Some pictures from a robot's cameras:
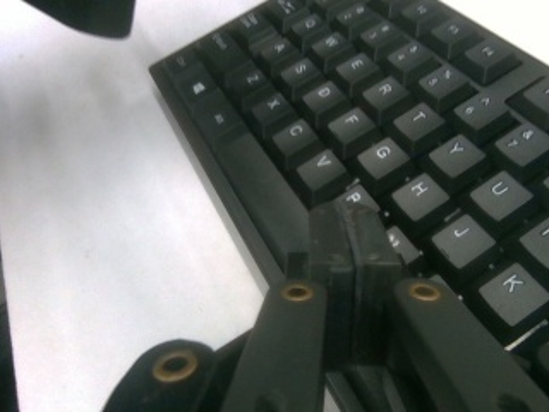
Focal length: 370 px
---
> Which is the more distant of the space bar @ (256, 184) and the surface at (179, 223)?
surface at (179, 223)
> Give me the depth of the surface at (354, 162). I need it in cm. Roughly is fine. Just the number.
13
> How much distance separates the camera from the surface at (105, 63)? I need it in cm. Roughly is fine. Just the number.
23
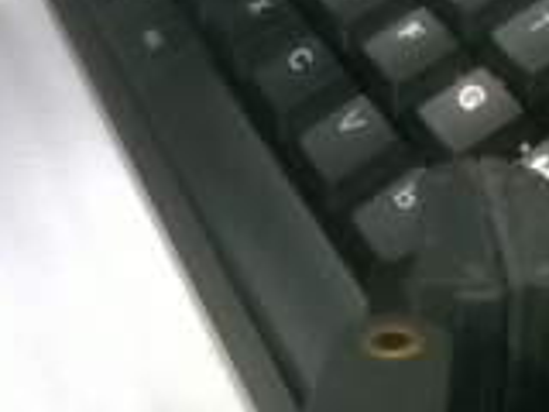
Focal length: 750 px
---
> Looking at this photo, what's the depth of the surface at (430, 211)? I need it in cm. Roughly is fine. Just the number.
9
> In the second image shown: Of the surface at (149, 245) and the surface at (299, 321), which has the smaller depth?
surface at (299, 321)
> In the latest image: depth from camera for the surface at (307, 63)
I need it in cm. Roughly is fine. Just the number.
14
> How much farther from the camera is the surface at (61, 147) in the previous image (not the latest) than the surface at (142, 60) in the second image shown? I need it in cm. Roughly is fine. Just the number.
4
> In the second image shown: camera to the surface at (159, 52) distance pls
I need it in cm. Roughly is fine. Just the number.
16
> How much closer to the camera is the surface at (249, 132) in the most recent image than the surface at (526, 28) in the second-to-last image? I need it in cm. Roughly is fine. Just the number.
3
